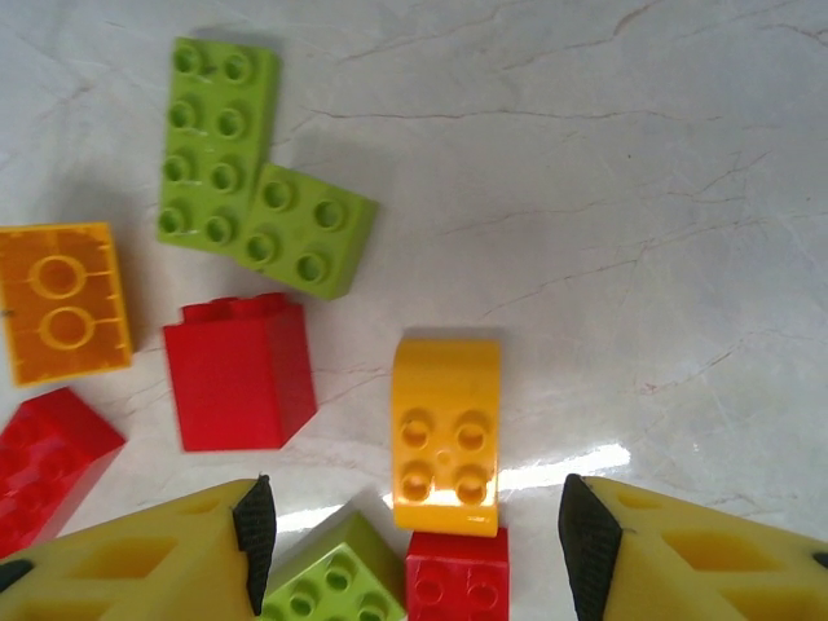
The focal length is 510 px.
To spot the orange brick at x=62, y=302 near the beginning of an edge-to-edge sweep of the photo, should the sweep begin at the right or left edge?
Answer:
Left
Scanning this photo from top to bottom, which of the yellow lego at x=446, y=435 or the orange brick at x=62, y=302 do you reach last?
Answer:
The yellow lego
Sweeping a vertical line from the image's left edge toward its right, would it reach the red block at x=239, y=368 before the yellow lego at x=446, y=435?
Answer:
Yes
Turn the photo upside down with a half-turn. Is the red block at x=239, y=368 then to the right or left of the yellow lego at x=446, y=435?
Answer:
Right
